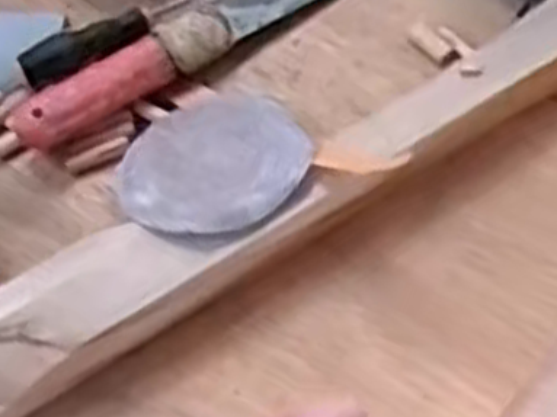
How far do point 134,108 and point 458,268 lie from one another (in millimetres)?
215

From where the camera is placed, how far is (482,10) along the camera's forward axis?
73.1 centimetres

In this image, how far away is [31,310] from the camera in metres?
0.61

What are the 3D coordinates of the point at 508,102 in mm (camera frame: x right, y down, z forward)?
(134, -61, 688)

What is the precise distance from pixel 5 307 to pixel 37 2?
24.7 centimetres

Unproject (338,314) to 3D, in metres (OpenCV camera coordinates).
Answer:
(0.033, 0.059, 0.643)

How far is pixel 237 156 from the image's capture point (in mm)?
661

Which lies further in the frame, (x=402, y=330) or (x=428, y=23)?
(x=428, y=23)

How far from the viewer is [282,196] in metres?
0.63

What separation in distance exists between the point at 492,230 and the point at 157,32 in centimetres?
23.4

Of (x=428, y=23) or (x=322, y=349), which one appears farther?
(x=428, y=23)

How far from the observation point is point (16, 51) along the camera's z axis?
2.387 ft

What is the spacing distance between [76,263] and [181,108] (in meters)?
0.13

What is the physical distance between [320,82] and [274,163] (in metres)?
0.10

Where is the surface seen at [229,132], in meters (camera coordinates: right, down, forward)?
(-0.029, -0.044, 0.682)

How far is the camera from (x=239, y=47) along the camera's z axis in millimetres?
724

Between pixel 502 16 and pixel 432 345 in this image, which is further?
pixel 502 16

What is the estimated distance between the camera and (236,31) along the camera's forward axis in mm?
724

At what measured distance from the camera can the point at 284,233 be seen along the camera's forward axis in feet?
2.09

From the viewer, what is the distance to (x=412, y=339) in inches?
25.16

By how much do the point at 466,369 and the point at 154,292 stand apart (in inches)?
6.88
